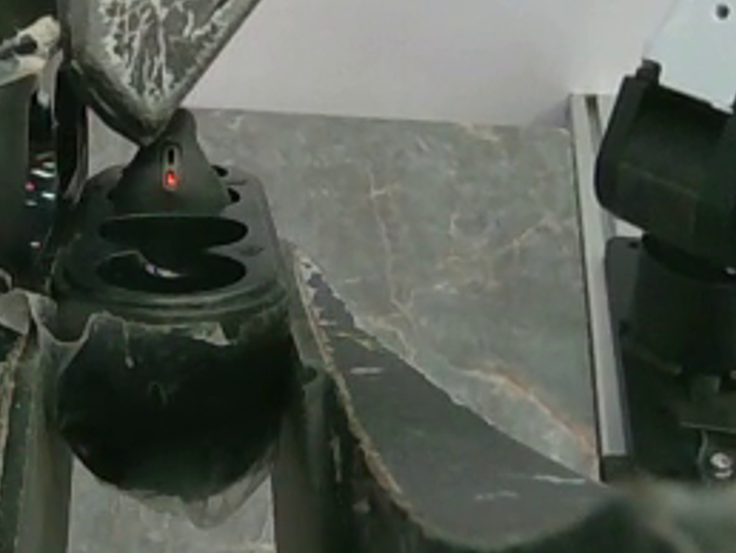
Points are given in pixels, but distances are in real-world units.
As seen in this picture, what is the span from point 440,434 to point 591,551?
50 mm

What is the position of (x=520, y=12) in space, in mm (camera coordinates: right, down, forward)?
(108, -190, 810)

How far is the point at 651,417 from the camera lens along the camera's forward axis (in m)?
0.538

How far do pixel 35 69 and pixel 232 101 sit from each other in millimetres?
751

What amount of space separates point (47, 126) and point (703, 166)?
400mm

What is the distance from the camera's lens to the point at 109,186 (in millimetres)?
135

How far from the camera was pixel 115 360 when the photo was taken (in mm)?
109

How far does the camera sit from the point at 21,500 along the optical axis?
0.085 metres

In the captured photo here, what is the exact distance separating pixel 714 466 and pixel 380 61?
1.397ft

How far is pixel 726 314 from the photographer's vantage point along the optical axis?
527 mm

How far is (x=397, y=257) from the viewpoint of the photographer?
664 millimetres

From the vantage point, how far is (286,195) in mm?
722

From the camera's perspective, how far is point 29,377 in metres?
0.101

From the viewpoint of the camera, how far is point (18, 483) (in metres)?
0.084

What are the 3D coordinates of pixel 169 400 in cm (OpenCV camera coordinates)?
(-2.0, 1.2, 11.0)

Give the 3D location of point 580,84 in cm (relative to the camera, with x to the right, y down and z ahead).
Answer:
(15.3, -14.2, 83.9)

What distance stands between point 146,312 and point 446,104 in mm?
757
